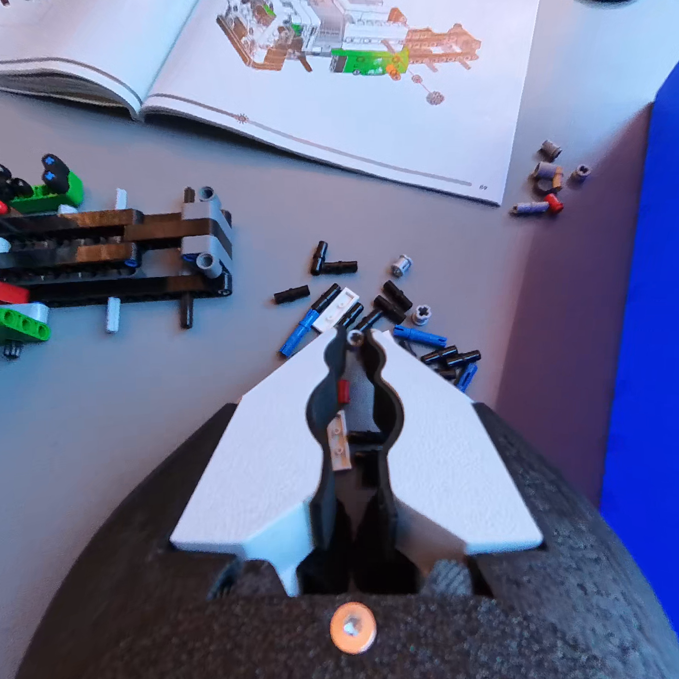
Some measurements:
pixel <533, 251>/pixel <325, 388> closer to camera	pixel <325, 388>
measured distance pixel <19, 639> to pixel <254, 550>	14.2 centimetres
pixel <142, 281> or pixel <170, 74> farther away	pixel <170, 74>
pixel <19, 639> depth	13.1 centimetres
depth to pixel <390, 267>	18.1 centimetres
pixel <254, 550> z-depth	6.1 centimetres
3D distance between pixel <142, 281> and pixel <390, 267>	11.2 centimetres
